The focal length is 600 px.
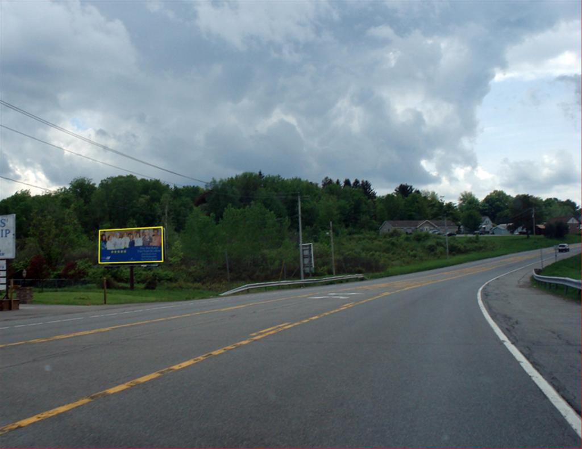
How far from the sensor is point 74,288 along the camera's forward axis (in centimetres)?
5122

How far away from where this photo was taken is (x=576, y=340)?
12.8 meters

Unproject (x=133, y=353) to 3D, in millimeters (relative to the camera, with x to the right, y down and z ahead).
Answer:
(-2962, 2423, 11328)

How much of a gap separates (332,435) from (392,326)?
9853 mm

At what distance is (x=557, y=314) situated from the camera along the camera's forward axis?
1903cm

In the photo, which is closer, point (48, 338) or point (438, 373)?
point (438, 373)

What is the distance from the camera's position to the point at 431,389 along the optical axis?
26.7 feet

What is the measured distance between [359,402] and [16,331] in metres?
12.2

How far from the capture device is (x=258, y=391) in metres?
7.99

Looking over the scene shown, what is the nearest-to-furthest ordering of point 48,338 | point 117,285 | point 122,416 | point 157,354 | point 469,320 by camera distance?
1. point 122,416
2. point 157,354
3. point 48,338
4. point 469,320
5. point 117,285

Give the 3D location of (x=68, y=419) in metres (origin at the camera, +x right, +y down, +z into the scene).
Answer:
(-2.48, 2.17, 6.73)

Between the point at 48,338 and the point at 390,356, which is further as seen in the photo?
the point at 48,338

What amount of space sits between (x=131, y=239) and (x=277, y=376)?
4424cm

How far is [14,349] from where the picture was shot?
1216 centimetres

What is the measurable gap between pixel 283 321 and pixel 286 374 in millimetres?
7945

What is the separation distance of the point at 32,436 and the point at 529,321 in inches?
560

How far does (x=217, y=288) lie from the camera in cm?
5872

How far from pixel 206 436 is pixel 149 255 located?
1806 inches

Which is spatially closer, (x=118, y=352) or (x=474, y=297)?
(x=118, y=352)

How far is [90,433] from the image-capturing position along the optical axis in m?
6.19

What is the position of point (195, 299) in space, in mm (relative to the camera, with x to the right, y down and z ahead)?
(-6296, 4932, 39656)

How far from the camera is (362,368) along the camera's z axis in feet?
31.6

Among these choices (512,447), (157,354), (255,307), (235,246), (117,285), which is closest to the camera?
(512,447)
